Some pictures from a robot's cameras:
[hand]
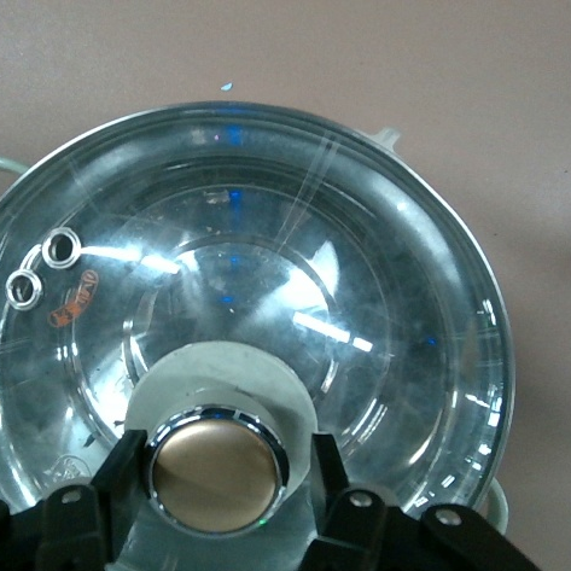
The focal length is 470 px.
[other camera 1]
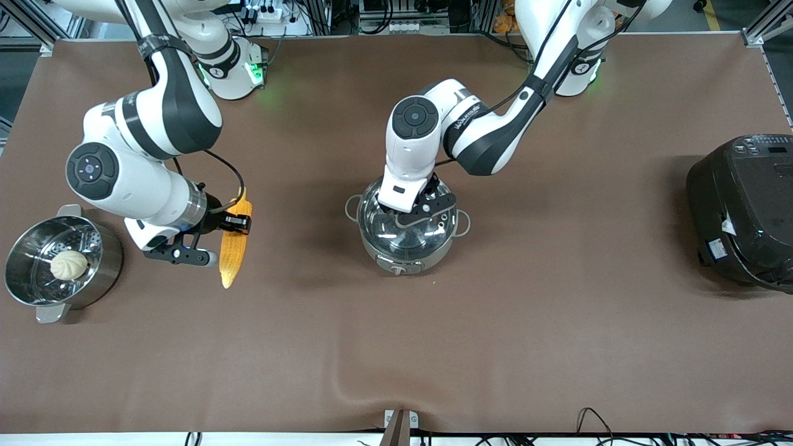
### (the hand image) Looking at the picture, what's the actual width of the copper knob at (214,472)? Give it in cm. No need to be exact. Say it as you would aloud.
Four centimetres

